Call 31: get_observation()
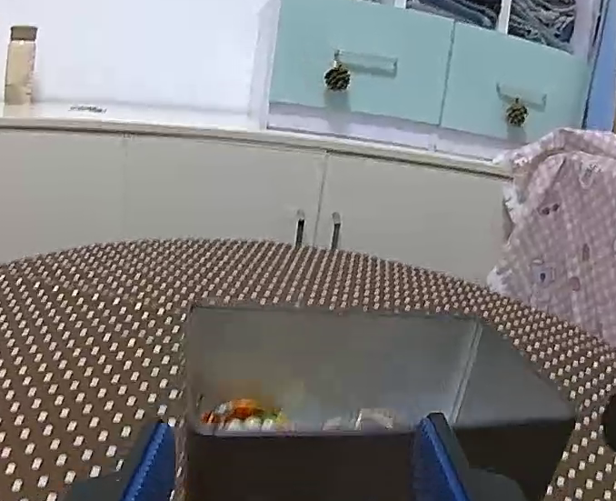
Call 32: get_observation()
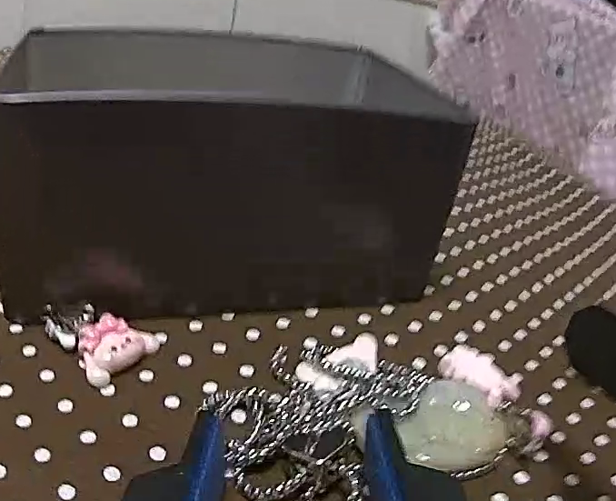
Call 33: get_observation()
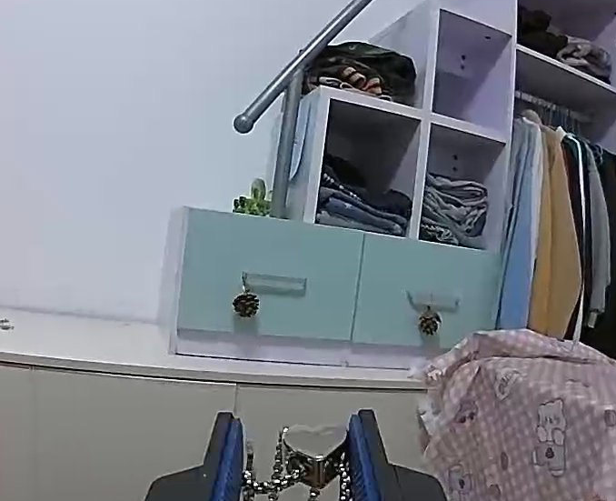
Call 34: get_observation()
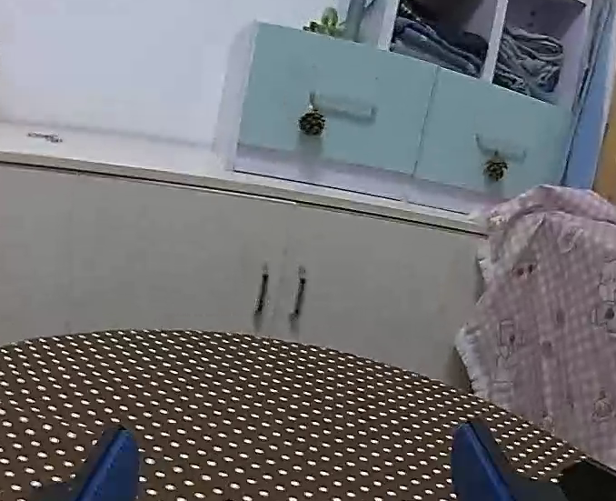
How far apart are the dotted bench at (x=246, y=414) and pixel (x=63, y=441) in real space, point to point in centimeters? 12.9 cm
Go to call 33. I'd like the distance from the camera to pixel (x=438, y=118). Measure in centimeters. I'd say 123.3 cm.
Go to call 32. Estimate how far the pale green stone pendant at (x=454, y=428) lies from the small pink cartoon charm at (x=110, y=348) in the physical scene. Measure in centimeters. The distance is about 9.1 cm.
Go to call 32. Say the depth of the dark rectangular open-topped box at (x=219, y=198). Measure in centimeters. That's 14.7 cm.
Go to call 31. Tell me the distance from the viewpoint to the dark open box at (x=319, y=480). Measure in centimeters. Around 16.2 cm.
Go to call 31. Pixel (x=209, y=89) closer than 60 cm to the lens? no
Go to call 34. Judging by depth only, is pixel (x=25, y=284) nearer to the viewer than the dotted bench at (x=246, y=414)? no
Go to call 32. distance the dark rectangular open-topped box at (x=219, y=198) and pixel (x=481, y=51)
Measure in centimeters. Somewhere around 102.2 cm.
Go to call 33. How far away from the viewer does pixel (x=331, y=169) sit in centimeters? Looks like 124.8 cm.
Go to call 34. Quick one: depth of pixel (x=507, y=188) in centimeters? It's roughly 116.5 cm from the lens.
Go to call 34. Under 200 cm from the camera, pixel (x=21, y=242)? yes
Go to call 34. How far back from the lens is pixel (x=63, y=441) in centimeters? 29.3 cm, roughly.
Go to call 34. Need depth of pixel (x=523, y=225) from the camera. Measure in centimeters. I'd say 106.5 cm.
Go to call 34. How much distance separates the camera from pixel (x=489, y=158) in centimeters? It's 114.2 cm away.
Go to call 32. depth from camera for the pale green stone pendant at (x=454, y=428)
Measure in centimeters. Its depth is about 13.6 cm.
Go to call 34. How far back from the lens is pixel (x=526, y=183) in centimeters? That's 116.7 cm.
